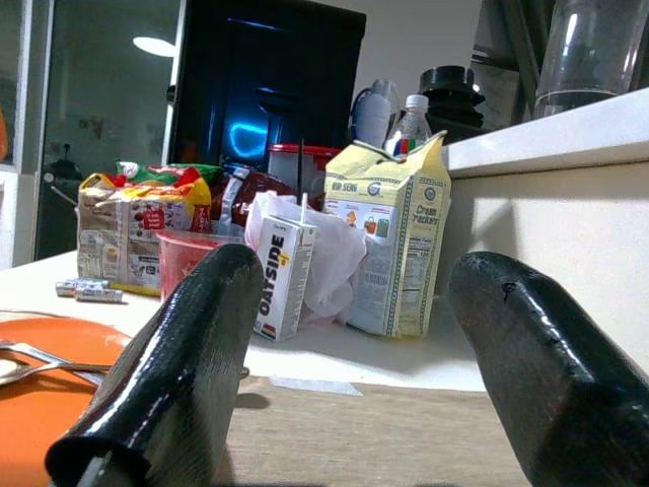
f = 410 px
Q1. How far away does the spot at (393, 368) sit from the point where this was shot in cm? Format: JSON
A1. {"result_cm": 36.2}

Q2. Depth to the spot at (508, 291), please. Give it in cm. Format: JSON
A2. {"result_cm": 7.6}

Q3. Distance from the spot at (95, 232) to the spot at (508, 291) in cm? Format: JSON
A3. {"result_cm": 50.7}

